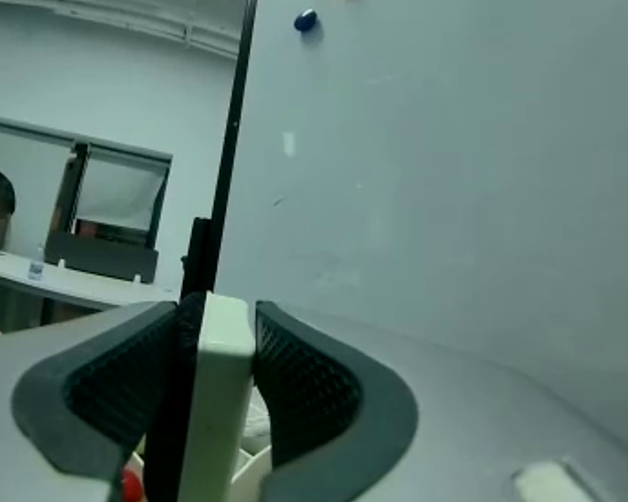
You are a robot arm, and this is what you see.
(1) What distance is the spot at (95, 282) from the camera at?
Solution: approximately 1374 mm
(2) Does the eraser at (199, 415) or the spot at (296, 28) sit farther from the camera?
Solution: the spot at (296, 28)
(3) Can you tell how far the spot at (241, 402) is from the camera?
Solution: approximately 101 mm
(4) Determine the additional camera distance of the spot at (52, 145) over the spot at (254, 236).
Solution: approximately 1103 mm
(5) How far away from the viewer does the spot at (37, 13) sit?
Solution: approximately 947 mm
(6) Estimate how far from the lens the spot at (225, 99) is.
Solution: approximately 2015 mm
